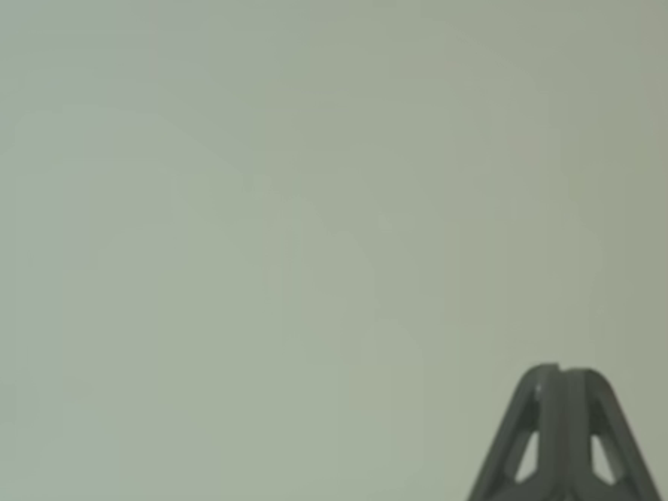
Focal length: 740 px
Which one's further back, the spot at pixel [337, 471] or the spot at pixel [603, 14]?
The spot at pixel [337, 471].
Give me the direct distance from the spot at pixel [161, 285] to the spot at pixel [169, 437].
18.7 centimetres.
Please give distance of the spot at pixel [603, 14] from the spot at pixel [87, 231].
48.3 centimetres.
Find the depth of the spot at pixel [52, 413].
82.8 centimetres.
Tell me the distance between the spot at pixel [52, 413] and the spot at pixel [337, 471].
29.2 centimetres.
